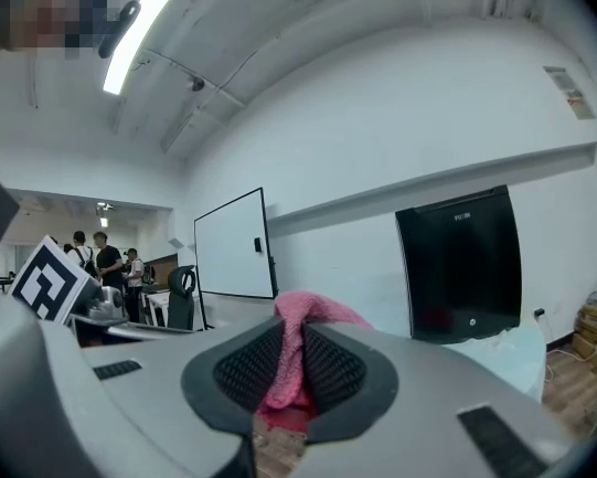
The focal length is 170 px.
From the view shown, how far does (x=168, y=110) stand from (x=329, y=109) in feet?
7.287

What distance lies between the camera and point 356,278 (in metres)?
1.165

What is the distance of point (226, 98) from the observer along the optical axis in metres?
1.543

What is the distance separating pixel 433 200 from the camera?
0.897 meters

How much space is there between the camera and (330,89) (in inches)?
43.83

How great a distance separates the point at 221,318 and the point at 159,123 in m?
3.020

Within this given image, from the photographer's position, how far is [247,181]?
1580mm

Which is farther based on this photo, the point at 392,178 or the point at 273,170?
the point at 273,170

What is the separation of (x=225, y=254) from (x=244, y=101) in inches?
72.40

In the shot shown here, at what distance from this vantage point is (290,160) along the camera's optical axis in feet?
4.301

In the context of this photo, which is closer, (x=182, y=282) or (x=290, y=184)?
(x=182, y=282)

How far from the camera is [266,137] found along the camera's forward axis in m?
1.462

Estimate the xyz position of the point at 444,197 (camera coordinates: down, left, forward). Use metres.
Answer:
(-0.261, -0.937, 0.858)

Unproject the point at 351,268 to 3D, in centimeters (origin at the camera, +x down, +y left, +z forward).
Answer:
(22.1, -39.1, 119.2)

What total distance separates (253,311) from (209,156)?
2149 millimetres

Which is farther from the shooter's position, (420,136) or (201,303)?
(201,303)

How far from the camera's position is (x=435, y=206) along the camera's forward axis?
43.3 centimetres

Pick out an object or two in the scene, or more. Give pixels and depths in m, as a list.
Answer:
- cloth (295, 343): 0.098 m
